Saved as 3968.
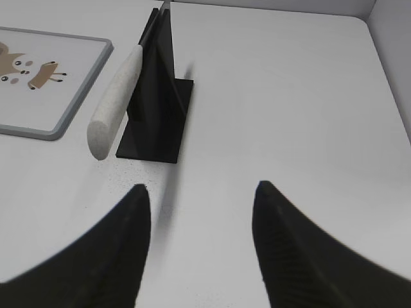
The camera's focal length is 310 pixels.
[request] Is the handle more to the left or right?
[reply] left
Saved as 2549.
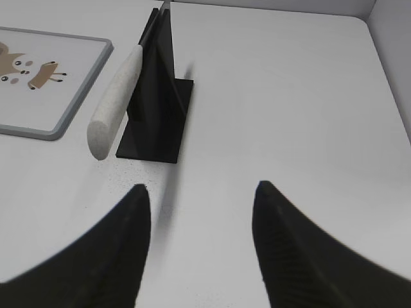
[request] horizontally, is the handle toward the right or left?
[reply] left
